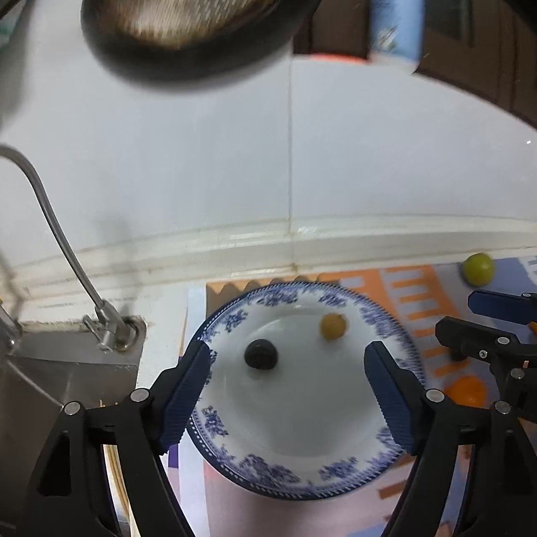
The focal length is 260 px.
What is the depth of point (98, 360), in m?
0.238
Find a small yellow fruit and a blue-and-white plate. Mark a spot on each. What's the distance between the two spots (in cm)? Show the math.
Small yellow fruit: pixel (334, 327), depth ≈ 23.5 cm
Blue-and-white plate: pixel (390, 328), depth ≈ 24.3 cm
Gap across the image ≈ 6.1 cm
Depth gap = 24.3 - 23.5 = 0.8 cm
Distance = √(gap across the image² + depth gap²) = √(6.1² + 0.8²) = 6.2 cm
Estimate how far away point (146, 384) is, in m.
0.208
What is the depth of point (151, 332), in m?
0.255
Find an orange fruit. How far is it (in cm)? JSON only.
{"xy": [466, 390], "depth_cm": 16.7}
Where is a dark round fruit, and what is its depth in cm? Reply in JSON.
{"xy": [260, 355], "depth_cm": 21.1}
